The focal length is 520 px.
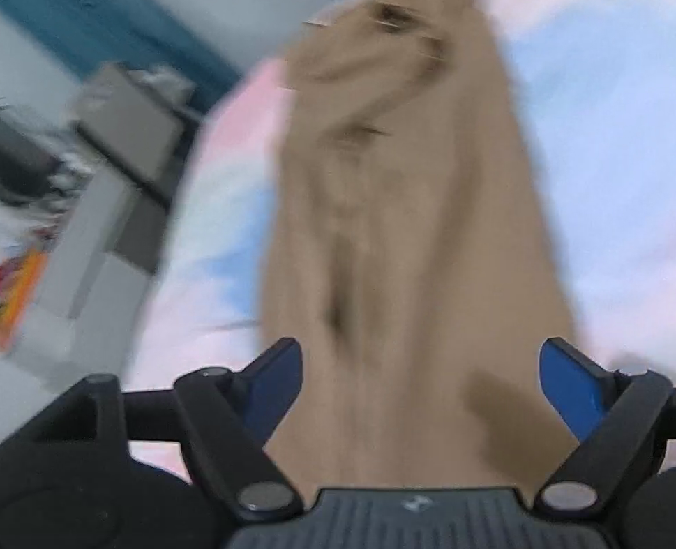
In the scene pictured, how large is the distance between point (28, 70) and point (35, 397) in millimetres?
1241

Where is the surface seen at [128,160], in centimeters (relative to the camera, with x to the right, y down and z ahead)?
(-60.5, -30.8, 137.6)

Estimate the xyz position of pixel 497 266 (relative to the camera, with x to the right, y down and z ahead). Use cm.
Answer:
(7.4, -0.3, 23.6)

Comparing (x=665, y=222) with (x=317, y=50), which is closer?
(x=665, y=222)

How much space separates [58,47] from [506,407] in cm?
219.4

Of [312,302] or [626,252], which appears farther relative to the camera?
[312,302]

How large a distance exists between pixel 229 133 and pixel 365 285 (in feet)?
1.546

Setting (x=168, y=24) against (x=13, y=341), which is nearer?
(x=13, y=341)

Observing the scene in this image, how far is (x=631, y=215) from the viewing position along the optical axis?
0.204 metres

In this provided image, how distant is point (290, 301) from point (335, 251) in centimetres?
5.1

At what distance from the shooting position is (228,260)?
1.684ft

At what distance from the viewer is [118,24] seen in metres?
1.699

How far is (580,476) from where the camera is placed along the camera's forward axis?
0.197 ft

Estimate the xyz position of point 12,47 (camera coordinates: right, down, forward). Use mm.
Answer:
(-1371, -857, 1669)

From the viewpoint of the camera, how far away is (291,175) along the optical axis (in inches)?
17.34

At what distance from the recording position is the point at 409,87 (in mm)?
369

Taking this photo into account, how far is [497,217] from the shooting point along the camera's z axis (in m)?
0.250

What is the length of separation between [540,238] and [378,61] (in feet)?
0.821

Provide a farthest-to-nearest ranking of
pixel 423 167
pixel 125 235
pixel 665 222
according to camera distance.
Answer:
pixel 125 235
pixel 423 167
pixel 665 222

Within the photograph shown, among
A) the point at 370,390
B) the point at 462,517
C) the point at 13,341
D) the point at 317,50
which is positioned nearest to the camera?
the point at 462,517

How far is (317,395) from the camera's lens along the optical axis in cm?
29.8

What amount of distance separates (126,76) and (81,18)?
0.509m

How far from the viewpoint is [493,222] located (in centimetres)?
25.0
